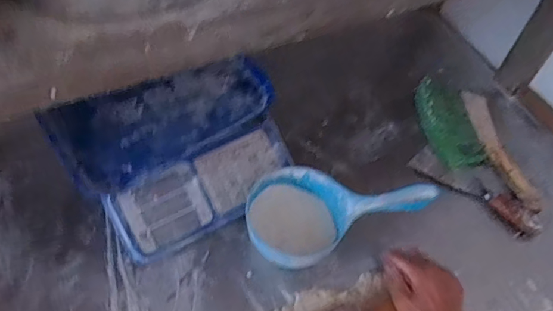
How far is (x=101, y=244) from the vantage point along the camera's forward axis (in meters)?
0.60

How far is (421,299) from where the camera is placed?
1.606 feet

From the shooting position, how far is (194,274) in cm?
58.4

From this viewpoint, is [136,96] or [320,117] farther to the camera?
[320,117]

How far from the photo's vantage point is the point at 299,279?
1.923 feet

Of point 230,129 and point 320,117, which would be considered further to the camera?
point 320,117

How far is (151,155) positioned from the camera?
0.58m

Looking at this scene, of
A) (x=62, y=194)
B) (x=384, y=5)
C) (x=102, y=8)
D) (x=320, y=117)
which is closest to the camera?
(x=102, y=8)

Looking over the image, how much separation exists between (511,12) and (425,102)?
0.21 meters

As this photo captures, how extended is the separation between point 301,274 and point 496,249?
28.9 cm

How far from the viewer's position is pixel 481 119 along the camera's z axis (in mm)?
745

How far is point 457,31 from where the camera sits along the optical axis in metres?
0.84

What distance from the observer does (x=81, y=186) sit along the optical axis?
1.761ft

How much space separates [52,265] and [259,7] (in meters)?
0.44

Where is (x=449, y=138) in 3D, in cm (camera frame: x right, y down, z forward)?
(28.3, -2.8, 71.2)

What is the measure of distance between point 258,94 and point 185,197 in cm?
18.2

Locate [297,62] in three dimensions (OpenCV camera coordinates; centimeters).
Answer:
(3.5, -15.6, 73.1)

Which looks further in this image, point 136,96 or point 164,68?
point 136,96

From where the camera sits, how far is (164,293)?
567 millimetres

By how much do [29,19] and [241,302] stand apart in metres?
0.40

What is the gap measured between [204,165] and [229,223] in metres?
0.09

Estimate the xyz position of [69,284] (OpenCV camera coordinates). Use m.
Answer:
(-0.271, 0.169, 0.569)

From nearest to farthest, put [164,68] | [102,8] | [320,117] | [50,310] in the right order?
[102,8] < [164,68] < [50,310] < [320,117]
